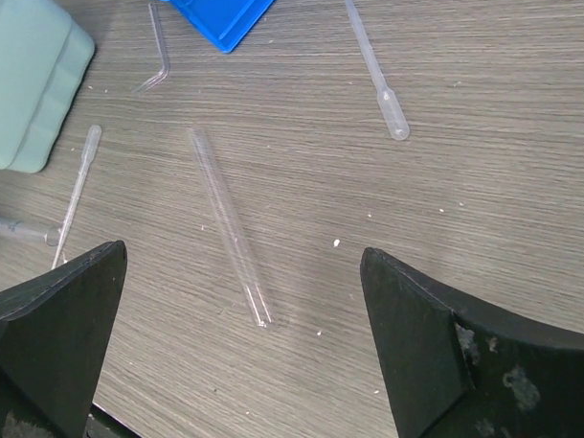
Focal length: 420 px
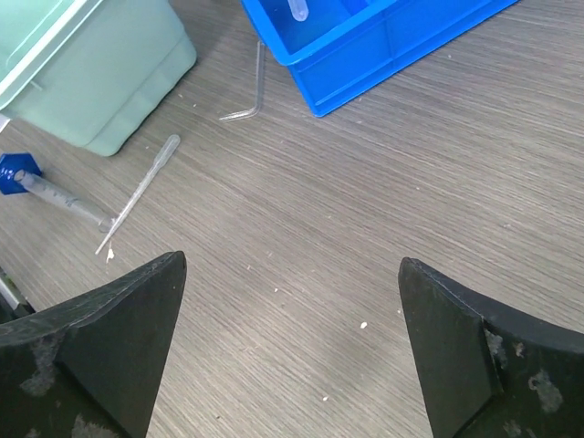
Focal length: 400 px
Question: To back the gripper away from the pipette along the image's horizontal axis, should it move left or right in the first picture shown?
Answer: left

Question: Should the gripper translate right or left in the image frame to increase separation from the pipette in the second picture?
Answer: right

